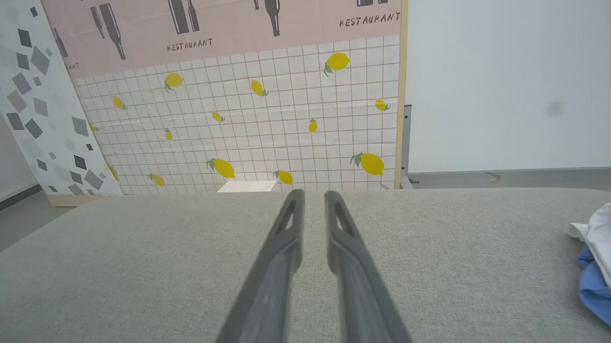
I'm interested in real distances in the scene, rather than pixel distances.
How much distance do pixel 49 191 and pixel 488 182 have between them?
7.205 ft

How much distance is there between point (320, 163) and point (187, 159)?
1.861 feet

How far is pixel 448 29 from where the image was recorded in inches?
34.34

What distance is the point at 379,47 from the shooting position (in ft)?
2.575

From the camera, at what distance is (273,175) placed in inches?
40.97

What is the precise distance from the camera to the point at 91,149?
116.2 centimetres

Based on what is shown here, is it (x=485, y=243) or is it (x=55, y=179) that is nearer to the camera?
(x=485, y=243)

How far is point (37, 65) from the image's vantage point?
3.347 feet

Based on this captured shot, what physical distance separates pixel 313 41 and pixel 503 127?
0.785 meters

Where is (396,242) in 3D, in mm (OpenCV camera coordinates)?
(110, 86, 311)

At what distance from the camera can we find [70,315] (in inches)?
10.38

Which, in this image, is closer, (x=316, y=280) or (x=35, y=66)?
(x=316, y=280)

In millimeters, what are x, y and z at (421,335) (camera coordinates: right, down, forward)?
(95, 135, 207)

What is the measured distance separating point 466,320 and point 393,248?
102 mm

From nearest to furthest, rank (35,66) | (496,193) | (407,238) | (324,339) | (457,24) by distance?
(324,339) → (407,238) → (496,193) → (457,24) → (35,66)

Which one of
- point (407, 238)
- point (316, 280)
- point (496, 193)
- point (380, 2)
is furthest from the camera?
point (380, 2)

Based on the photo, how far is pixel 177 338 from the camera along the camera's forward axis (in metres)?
0.228

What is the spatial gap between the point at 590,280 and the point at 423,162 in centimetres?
92.1

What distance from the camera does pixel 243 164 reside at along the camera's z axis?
1.047 m

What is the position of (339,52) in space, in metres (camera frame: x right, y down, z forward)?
(0.108, -0.375, 0.811)

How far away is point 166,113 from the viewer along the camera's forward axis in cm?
101.2

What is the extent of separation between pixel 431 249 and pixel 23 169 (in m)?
2.334
